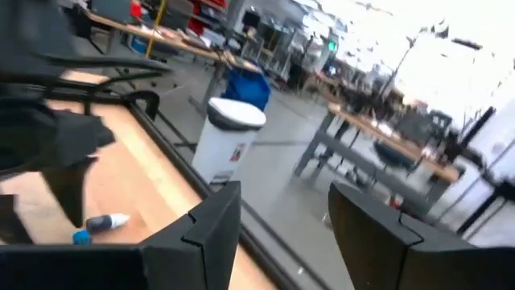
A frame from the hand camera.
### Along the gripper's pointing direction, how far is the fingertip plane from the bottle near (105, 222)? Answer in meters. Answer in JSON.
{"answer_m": 0.171}

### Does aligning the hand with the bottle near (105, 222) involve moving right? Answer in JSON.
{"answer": false}

